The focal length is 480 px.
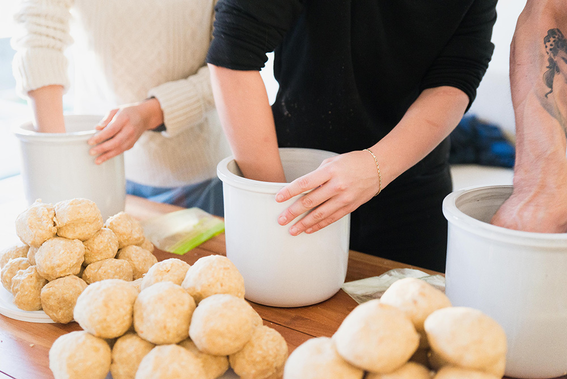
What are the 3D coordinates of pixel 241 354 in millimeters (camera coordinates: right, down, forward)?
(-51, 202, 582)

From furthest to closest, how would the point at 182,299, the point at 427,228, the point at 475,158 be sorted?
the point at 475,158
the point at 427,228
the point at 182,299

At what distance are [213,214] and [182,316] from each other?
3.07 feet

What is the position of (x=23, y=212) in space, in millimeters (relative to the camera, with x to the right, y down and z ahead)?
(-437, 39, 800)

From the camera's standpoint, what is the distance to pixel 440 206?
4.25 feet

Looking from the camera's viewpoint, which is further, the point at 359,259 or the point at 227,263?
the point at 359,259

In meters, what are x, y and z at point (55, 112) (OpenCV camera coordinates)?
(-0.54, -0.18, 1.14)

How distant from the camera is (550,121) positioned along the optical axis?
28.5 inches

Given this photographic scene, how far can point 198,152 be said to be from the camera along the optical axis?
1.51m

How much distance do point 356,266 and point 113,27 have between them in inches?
36.9

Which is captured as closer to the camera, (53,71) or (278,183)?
(278,183)

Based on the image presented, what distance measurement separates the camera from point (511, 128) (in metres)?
3.18

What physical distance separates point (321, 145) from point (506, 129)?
8.15 ft

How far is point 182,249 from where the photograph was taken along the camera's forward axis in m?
1.08

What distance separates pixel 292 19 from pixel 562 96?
473 millimetres

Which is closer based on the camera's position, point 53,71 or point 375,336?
point 375,336

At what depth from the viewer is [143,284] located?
66 centimetres

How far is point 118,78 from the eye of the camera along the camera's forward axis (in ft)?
4.53

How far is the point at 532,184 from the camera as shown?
2.35 feet

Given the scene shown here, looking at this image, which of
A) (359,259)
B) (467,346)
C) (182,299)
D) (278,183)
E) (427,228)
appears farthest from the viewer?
(427,228)

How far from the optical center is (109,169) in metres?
1.06

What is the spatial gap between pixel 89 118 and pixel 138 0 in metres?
0.38

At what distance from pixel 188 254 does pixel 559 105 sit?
0.76 metres
